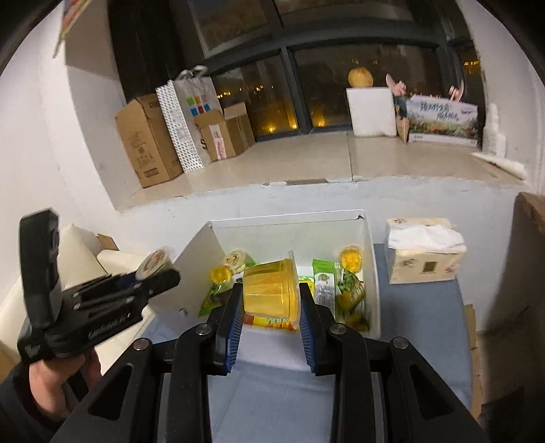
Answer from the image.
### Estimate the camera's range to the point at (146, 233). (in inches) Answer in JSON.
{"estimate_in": 28.9}

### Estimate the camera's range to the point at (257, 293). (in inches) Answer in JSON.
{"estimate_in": 4.6}

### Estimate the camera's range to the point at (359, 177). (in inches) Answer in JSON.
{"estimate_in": 14.8}

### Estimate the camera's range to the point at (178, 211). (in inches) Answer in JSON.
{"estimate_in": 23.3}

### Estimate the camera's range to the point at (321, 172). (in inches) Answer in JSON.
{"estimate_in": 17.1}

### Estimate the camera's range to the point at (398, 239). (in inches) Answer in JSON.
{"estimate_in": 10.4}

